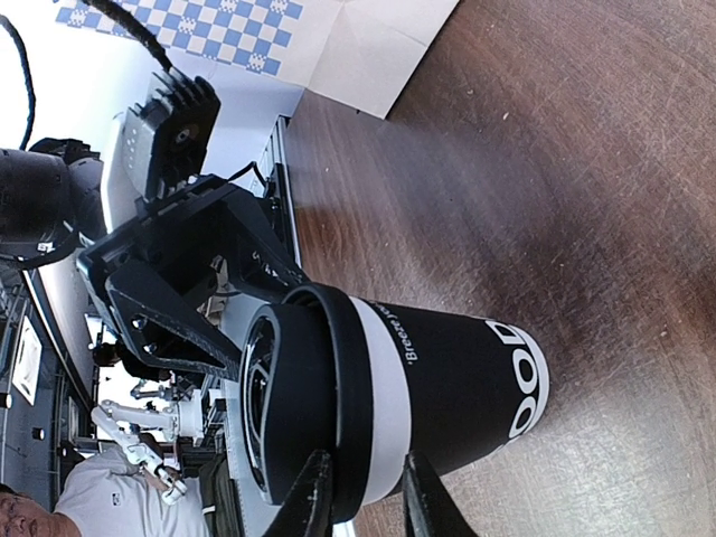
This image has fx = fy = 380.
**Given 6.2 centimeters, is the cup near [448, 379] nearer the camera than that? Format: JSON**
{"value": false}

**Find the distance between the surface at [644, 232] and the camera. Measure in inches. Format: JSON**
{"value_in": 4.9}

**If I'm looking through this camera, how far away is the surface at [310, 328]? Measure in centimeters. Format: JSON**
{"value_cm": 10.7}

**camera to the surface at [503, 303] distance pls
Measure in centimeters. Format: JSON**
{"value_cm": 18.8}

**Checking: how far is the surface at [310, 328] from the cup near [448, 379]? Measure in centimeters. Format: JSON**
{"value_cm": 4.7}

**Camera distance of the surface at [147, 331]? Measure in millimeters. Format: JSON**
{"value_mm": 169}

